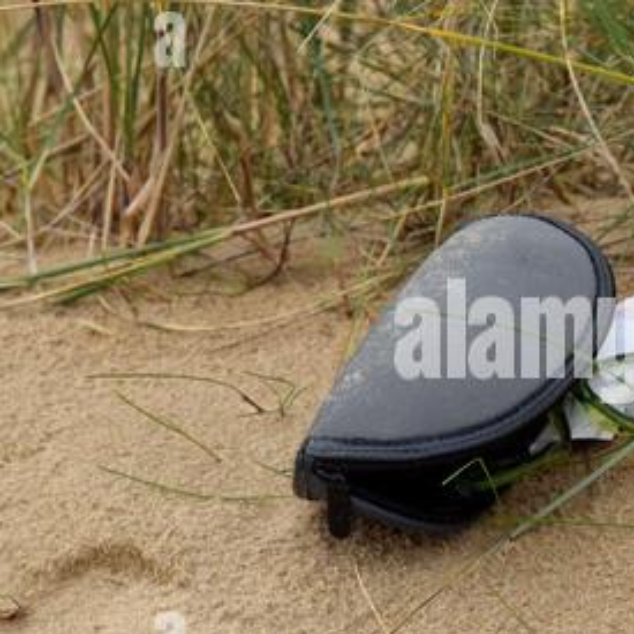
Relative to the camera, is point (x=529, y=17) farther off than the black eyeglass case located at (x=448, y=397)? Yes.
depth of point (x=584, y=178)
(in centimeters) About 128.9 centimeters.
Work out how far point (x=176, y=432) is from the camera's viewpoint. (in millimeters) Approximately 1110 millimeters.
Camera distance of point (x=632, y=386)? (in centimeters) I'd estimate 105.4 centimeters.
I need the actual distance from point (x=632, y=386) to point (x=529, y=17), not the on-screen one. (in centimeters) I get 29.3 centimeters.
